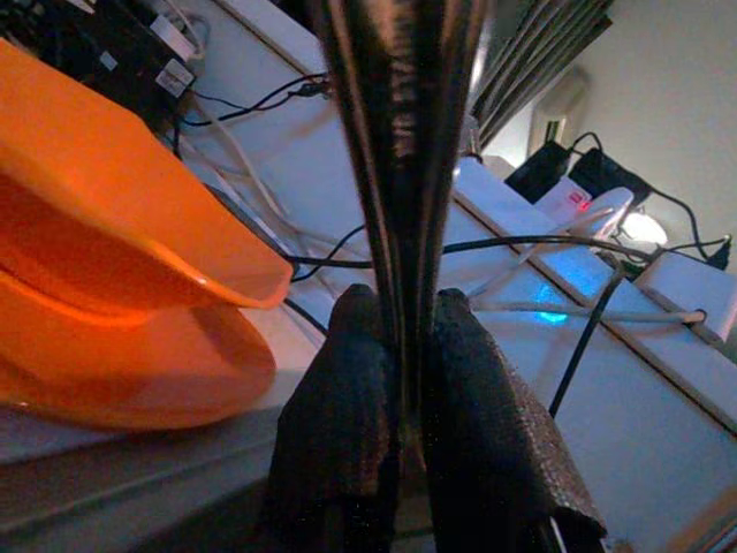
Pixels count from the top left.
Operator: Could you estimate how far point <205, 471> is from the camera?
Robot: ~18.4 cm
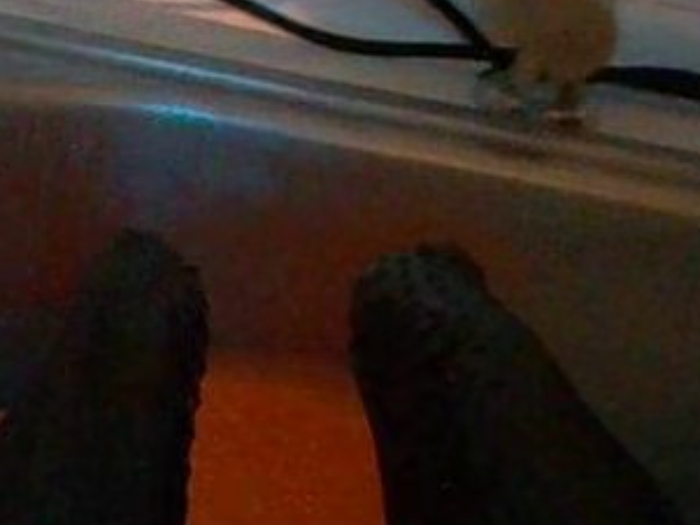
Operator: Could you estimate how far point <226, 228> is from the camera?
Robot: ~29.9 cm
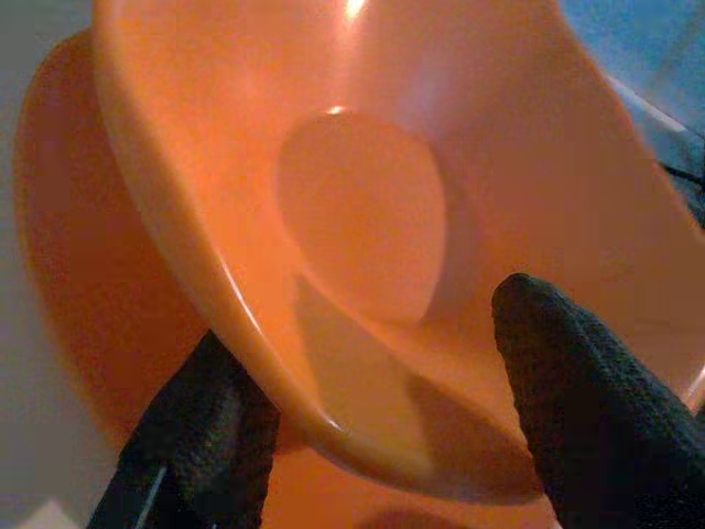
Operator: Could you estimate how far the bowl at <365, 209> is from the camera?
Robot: ~15.1 cm
